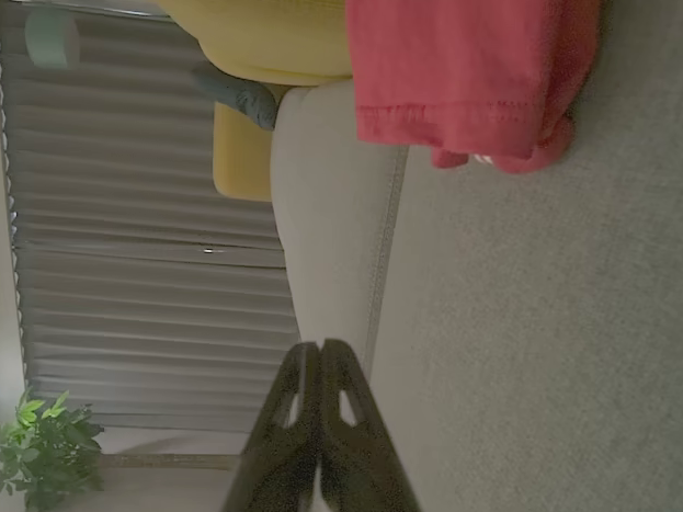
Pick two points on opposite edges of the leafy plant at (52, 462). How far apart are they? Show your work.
True span ≈ 70.6 cm
Endpoints: (15, 410), (74, 494)
Span in pixels = √((74 − 15)² + (494 − 410)²) = 103 px
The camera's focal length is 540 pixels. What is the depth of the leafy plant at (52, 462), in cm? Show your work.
Distance = focal length × true span / span in pixels = 540 × 70.6 / 103 = 370.1 cm
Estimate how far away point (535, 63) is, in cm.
16.7
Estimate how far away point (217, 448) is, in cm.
430.6
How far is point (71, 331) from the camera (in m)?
4.128
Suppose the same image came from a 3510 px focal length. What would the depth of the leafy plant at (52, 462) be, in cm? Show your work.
Distance = focal length × true span / span in pixels = 3510 × 70.6 / 103 = 2405.9 cm
